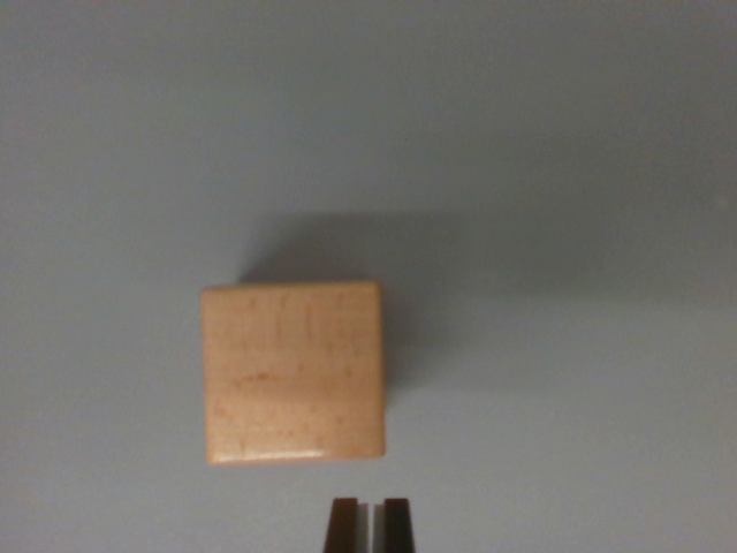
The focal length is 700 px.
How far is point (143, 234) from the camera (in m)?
0.213
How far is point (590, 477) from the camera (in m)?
0.217
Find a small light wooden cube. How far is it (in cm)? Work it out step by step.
Pixel: (293, 357)
Edges: (204, 375), (383, 368)
Size in the image = √((383 − 204)² + (375 − 368)²) = 179 px
Physical size ≈ 4.4 cm
Depth = focal length × physical size ÷ size in the image = 700 × 4.4 ÷ 179 = 17.2 cm
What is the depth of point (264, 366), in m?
0.172
